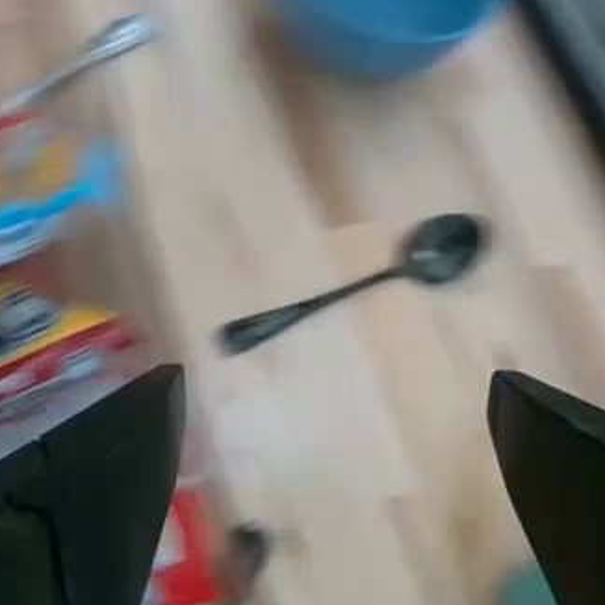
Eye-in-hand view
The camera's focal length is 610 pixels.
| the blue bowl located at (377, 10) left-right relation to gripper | right |
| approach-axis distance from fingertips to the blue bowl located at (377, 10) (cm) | 36.1 |
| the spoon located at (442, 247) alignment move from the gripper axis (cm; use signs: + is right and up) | 7.9, -4.3 |
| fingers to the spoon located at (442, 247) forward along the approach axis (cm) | 23.6 |
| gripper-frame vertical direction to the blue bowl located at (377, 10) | up |
